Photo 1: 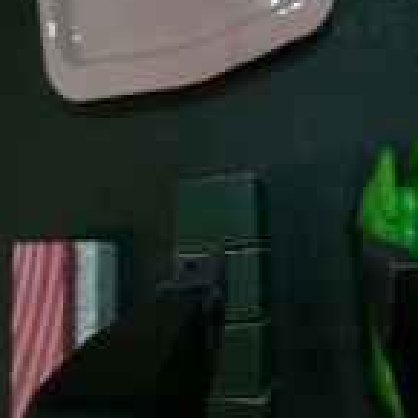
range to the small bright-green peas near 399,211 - 17.1 centimetres
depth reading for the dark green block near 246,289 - 17.6 centimetres
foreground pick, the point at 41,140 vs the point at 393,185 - The point at 393,185
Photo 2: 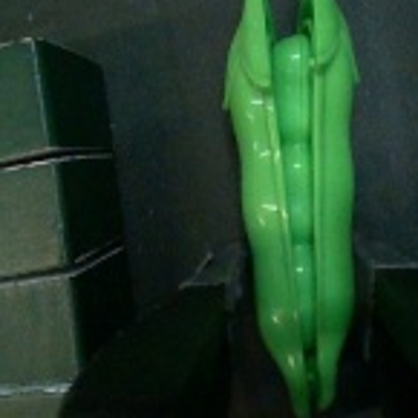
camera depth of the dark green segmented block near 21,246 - 11.7 centimetres
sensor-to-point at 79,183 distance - 12.5 centimetres
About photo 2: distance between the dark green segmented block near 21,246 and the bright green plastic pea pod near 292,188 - 6.7 centimetres
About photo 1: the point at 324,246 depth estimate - 20.2 centimetres
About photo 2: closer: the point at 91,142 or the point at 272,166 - The point at 272,166
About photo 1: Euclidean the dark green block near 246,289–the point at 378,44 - 10.6 centimetres
